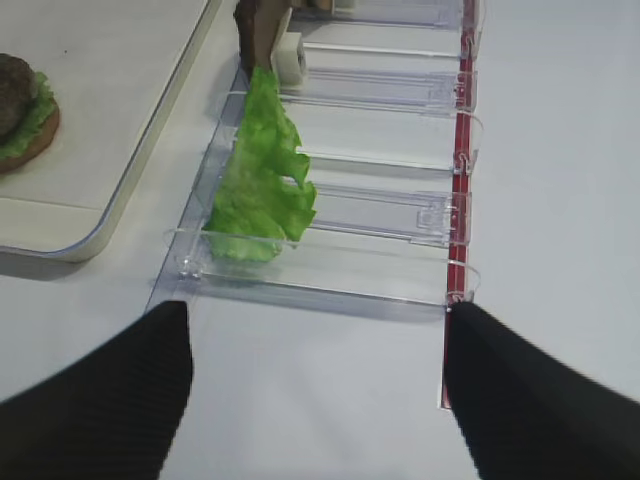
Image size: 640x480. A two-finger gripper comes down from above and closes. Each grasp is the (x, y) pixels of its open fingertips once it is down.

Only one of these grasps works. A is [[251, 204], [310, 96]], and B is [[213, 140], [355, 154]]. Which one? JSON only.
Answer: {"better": "A", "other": "slips"}

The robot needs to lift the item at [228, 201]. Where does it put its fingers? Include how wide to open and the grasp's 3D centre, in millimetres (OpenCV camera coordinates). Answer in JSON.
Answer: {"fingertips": [[225, 111], [336, 187]], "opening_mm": 87, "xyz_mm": [-25, -43, 272]}

